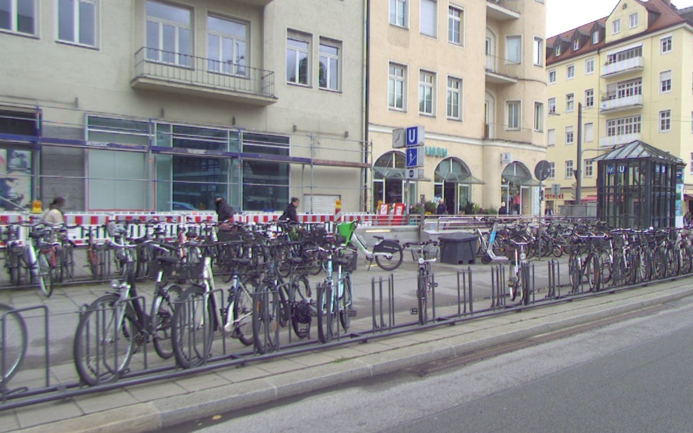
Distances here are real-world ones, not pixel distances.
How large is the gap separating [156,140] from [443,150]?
14011mm

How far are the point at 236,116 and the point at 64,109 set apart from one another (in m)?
5.64

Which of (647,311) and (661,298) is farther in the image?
(661,298)

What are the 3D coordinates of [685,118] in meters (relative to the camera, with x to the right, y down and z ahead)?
(29.97, -8.34, 43.66)

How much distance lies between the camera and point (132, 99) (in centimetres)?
1883

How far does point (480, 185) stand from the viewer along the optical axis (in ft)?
94.3

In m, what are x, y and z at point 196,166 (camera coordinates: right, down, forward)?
(-5.40, -1.76, 19.92)

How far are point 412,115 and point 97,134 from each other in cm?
1377

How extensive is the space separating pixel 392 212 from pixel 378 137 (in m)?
4.64

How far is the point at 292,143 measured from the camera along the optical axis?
21834 millimetres

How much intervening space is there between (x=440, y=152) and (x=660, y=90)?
31295mm

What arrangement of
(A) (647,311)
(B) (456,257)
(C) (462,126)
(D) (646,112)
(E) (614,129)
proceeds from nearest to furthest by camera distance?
(A) (647,311), (B) (456,257), (C) (462,126), (D) (646,112), (E) (614,129)

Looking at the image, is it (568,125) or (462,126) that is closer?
(462,126)

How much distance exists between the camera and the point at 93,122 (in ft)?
61.5

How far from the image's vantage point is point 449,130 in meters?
27.3

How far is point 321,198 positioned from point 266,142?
3.38 metres

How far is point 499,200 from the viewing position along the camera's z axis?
94.4 feet

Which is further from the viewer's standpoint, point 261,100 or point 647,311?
point 261,100

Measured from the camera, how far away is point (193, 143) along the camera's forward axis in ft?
64.8

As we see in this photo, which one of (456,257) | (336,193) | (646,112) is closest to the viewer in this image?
(456,257)

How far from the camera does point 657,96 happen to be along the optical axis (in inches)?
1808

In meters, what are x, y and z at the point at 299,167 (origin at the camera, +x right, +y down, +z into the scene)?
(-1.92, -1.96, 22.41)

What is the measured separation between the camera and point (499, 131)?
3101 cm
